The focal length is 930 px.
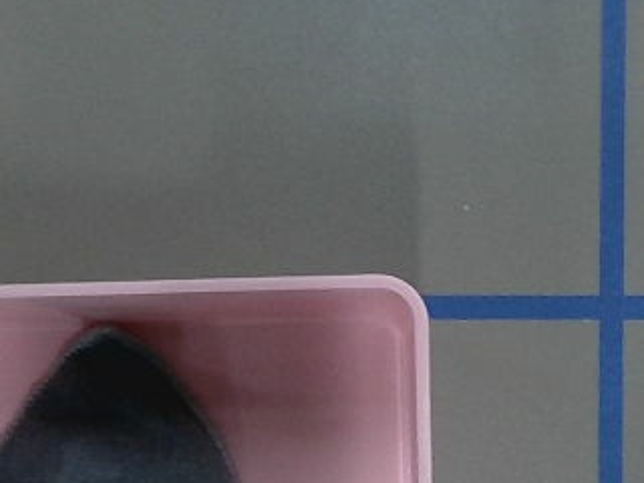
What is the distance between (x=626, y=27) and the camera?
38.9 centimetres

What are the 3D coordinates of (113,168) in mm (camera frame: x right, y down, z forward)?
(-87, -31, 406)

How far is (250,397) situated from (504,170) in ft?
0.467

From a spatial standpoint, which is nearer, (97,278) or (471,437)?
(471,437)

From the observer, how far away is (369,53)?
0.399 metres

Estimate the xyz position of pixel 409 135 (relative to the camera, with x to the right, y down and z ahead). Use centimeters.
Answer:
(3.7, -4.4, 39.4)

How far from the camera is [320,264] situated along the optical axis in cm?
39.2

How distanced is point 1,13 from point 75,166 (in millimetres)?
73

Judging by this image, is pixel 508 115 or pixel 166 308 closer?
pixel 166 308

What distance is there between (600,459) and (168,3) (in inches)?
10.43

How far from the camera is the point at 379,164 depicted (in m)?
0.394

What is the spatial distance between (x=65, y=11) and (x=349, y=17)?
0.121 metres

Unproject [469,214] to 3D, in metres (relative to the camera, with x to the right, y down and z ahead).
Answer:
(0.062, -0.011, 0.388)

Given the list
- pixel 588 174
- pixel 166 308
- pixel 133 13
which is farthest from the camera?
pixel 133 13

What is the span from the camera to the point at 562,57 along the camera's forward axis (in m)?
0.390

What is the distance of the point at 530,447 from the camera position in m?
0.375

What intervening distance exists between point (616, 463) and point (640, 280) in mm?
77

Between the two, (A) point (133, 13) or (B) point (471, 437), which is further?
(A) point (133, 13)

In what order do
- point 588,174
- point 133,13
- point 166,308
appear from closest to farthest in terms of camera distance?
point 166,308 → point 588,174 → point 133,13

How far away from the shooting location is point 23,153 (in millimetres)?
411

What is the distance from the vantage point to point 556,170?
1.265 feet

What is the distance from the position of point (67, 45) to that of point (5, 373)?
14.1 cm

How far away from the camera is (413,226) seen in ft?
1.279
